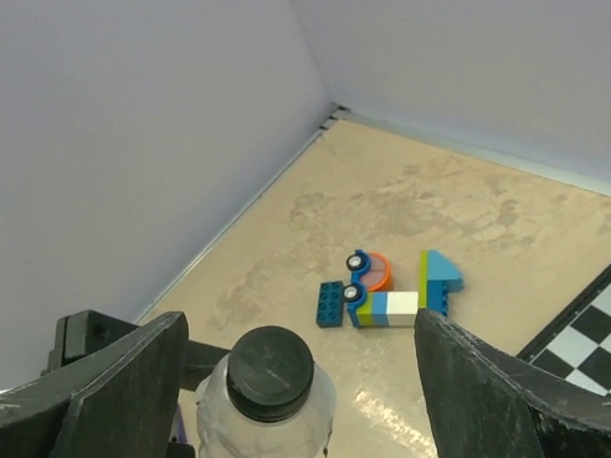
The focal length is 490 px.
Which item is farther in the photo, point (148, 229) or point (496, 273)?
point (148, 229)

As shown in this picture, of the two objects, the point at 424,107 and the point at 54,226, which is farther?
the point at 424,107

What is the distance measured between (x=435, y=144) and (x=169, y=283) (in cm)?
52.8

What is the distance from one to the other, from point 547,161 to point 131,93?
2.009ft

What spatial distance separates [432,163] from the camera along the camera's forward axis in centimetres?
78.5

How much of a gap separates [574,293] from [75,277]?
2.340 ft

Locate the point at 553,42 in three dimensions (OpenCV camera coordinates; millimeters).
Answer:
(288, -216, 579)

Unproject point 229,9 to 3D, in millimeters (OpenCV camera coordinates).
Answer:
(-122, -350, 801)

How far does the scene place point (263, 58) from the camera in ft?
2.872

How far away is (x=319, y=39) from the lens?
890 millimetres

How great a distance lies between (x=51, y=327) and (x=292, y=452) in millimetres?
725

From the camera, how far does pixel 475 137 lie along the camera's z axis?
0.774m

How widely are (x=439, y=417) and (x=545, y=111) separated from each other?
640 millimetres

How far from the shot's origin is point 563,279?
57.7 cm

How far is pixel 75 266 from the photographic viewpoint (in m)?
0.767

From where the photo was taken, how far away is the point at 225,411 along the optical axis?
187 mm

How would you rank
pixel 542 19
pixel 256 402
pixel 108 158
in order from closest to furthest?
pixel 256 402
pixel 542 19
pixel 108 158

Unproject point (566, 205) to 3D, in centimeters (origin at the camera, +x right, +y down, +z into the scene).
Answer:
(34.3, -3.1, 64.1)

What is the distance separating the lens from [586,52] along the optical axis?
1.833ft

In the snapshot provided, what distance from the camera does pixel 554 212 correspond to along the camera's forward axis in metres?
0.641

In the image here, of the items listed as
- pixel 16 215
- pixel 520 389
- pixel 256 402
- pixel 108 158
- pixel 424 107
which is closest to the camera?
pixel 520 389

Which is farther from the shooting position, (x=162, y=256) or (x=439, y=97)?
(x=162, y=256)

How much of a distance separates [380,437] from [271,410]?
43.4cm
